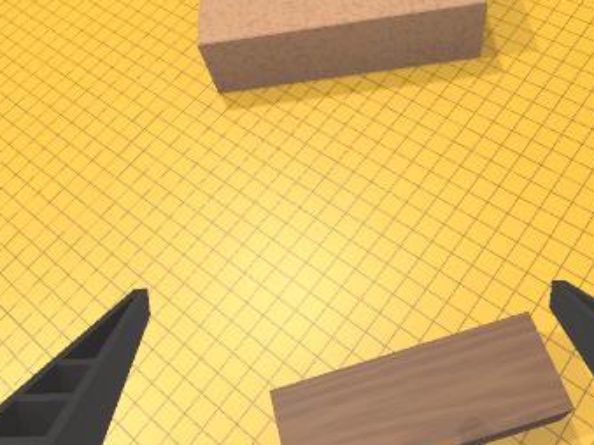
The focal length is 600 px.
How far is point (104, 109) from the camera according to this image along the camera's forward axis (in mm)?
323

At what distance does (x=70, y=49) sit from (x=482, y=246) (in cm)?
25.6

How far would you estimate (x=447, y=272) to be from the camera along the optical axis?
250mm

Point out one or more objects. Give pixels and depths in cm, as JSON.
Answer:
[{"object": "block", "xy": [417, 405], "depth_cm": 20.7}]

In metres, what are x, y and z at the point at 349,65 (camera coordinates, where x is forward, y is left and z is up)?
(0.297, -0.027, 0.079)

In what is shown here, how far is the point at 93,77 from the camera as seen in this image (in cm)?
33.5

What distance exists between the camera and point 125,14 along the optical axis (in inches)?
13.94

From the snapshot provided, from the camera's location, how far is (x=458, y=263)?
0.825 feet

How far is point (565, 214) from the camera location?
0.829ft

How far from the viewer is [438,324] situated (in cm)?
24.2

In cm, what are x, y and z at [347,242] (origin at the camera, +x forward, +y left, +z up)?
(26.4, -2.2, -0.8)

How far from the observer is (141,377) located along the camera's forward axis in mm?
254
